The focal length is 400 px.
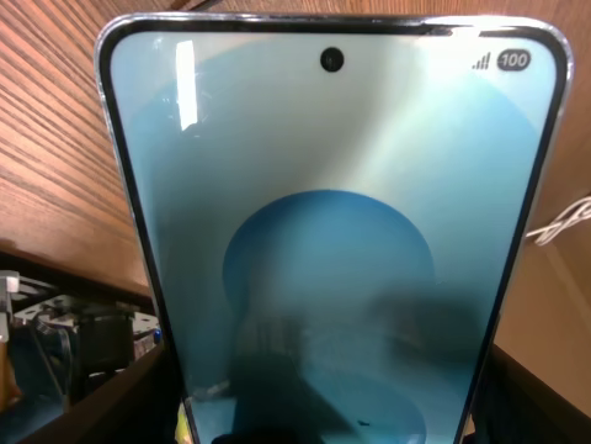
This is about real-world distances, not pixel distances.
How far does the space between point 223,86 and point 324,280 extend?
0.129 feet

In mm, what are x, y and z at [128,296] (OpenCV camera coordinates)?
(-212, 96, 530)

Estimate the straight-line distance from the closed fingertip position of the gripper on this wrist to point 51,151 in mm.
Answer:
275

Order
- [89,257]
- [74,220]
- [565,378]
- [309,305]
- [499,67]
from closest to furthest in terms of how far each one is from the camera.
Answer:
[499,67] < [309,305] < [74,220] < [89,257] < [565,378]

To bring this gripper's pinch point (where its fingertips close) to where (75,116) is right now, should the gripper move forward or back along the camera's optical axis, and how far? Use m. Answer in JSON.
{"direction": "forward", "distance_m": 0.173}

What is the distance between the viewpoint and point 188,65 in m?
0.063

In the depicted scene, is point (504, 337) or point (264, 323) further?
point (504, 337)

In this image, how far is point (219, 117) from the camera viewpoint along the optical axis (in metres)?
0.066

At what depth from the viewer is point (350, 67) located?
6.1 centimetres

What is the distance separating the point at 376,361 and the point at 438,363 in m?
0.014

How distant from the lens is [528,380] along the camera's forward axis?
0.230 ft

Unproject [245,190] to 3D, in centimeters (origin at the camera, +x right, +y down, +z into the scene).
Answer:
(-0.9, -0.5, 7.1)

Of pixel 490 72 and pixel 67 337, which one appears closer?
pixel 490 72

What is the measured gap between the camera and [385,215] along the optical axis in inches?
2.78

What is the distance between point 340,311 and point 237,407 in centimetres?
3.6

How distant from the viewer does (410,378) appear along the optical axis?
87 mm

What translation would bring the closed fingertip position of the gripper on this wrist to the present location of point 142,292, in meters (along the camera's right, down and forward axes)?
(-0.210, 0.060, 0.454)

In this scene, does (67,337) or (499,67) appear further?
(67,337)

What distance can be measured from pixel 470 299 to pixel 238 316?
4.7 cm

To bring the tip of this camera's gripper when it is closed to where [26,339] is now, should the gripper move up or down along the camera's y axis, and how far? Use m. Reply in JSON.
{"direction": "down", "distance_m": 0.097}

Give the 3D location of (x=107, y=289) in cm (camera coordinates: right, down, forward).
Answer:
(-22.6, 8.1, 50.3)

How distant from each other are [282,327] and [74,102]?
0.789 feet

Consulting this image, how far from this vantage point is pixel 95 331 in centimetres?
48.6

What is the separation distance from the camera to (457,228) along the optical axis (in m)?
0.070

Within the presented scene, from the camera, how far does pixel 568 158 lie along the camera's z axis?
0.520 m

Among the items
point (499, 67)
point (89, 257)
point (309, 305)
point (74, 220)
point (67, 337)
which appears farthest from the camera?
point (67, 337)

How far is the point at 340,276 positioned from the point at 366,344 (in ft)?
0.059
